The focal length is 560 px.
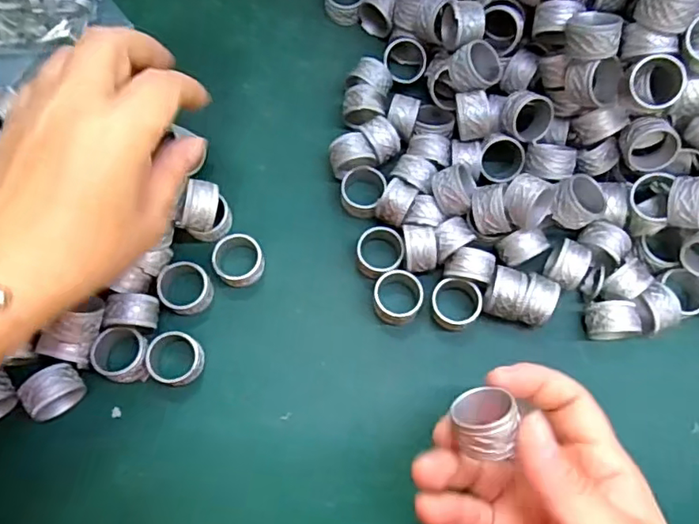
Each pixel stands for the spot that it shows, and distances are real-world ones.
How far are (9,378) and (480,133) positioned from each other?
288 mm

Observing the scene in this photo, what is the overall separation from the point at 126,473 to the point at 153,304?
8.8 centimetres

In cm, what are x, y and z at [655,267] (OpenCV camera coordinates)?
(17.8, 0.3, 32.1)

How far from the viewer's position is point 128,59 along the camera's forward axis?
0.245m

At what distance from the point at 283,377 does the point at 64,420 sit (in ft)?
0.385

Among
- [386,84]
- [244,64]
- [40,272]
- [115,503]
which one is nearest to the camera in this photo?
[40,272]

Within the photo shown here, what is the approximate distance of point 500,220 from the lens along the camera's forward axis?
30.1 cm

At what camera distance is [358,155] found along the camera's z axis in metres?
0.324

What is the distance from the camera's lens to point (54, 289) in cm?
21.2

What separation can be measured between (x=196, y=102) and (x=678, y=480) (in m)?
0.318

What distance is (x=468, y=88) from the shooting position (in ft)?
1.052

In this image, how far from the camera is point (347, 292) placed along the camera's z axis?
32.4 cm

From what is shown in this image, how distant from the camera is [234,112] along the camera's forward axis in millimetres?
367

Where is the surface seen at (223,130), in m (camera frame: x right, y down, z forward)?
(-0.081, -0.085, 0.359)

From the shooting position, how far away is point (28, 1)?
0.321m

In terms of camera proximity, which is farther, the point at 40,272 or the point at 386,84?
the point at 386,84

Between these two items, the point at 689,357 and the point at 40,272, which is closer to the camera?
the point at 40,272

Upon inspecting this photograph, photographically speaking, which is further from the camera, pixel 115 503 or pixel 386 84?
pixel 386 84

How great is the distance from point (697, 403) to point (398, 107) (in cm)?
23.9

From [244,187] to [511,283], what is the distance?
0.549 ft

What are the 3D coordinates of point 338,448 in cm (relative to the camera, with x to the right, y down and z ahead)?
(-0.6, 10.1, 30.4)

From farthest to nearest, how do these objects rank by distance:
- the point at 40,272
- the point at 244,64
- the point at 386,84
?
the point at 244,64 → the point at 386,84 → the point at 40,272

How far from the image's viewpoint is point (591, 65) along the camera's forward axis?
0.288 metres
